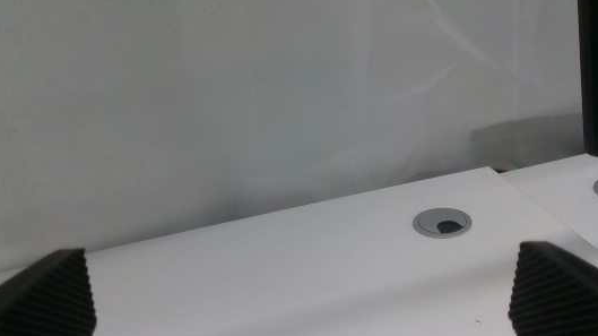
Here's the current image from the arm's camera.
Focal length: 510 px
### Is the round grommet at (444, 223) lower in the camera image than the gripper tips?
no

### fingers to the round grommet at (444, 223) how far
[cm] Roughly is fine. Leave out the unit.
44

